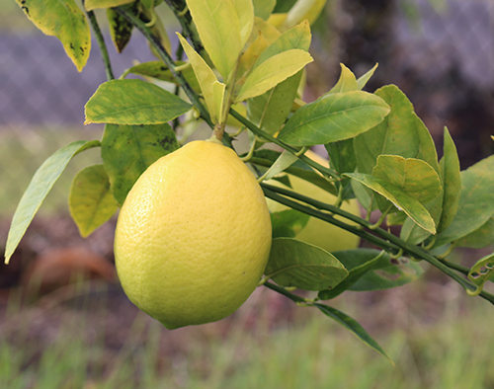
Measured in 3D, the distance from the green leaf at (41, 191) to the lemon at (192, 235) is 80 millimeters.
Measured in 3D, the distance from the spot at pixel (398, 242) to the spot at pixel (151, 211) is 128 millimeters.
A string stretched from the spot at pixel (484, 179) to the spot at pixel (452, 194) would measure 35 millimeters.
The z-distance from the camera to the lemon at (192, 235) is 301 millimeters.
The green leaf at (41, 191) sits 321 millimeters from the camera.
